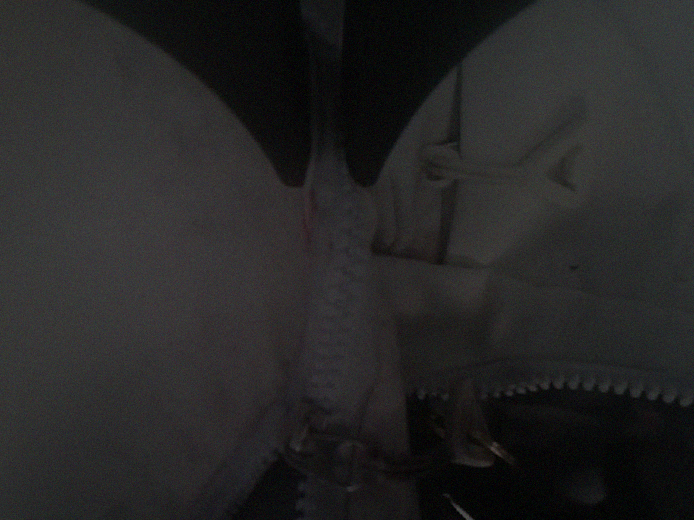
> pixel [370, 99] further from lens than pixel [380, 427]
No.
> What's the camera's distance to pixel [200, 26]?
Around 0.066 m.
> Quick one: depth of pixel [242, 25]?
Around 0.066 m.
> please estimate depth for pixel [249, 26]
Around 0.067 m.
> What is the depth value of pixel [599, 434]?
Around 0.153 m.
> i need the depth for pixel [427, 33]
Around 0.070 m.
